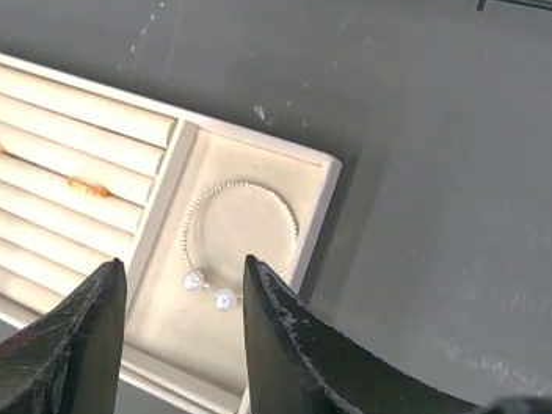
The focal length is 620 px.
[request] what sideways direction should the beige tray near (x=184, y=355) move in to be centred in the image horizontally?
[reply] right
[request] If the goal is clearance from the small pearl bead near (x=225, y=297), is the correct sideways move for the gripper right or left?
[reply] left
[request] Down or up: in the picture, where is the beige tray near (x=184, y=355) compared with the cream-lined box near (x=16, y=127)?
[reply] down
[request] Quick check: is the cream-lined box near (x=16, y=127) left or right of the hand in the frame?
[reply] left
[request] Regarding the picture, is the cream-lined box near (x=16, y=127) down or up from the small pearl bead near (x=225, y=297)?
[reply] up
